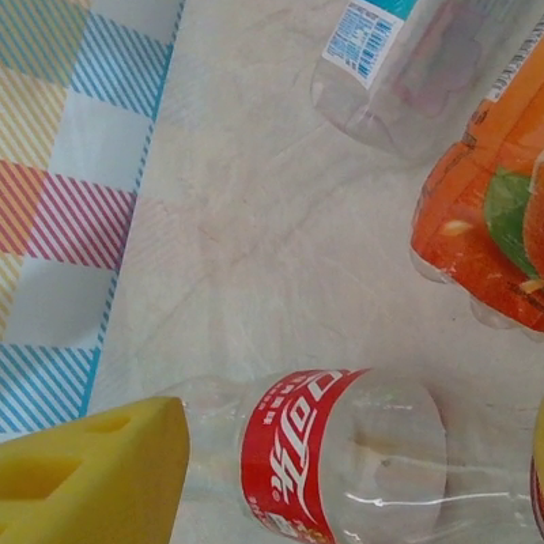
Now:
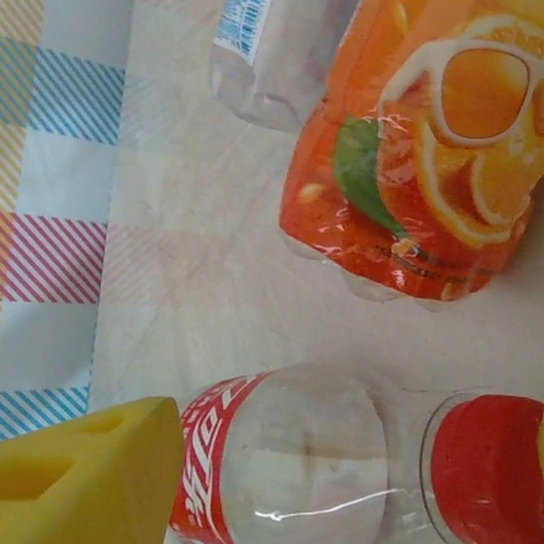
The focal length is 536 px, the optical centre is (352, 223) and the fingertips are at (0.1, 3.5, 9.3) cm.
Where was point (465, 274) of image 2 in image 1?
out of view
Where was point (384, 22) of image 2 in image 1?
out of view
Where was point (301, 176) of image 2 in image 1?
[446, 211]
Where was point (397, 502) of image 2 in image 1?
[493, 504]
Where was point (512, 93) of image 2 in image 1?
out of view
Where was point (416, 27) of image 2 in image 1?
out of view
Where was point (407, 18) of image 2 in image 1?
out of view
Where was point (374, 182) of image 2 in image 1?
[520, 230]
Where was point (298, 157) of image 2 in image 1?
[438, 191]
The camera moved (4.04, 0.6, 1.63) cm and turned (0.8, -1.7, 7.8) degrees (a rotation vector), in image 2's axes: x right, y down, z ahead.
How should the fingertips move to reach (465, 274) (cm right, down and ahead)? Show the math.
Match in image 1: out of view, so can't triangulate
Depth by eye ≈ 12.4 cm
Right of the camera = (x − centre x) × depth / focal length = (465 − 352) × 12.4 / 536 = 2.6 cm
Down from the camera = (y − centre y) × depth / focal length = (274 − 223) × 12.4 / 536 = 1.2 cm
Offset = (right, down, depth) − fingertips = (2.6, 1.2, 12.4) − (0.1, 3.5, 9.3) = (2.5, -2.3, 3.1) cm
Is that point where the fingertips would close? no
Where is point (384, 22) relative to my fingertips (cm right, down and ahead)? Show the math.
Match in image 1: out of view, so can't triangulate
Depth by eye ≈ 11.3 cm
Right of the camera = (x − centre x) × depth / focal length = (384 − 352) × 11.3 / 536 = 0.7 cm
Down from the camera = (y − centre y) × depth / focal length = (22 − 223) × 11.3 / 536 = -4.2 cm
Offset = (right, down, depth) − fingertips = (0.7, -4.2, 11.3) − (0.1, 3.5, 9.3) = (0.6, -7.7, 2.0) cm
Is that point where the fingertips would close? no
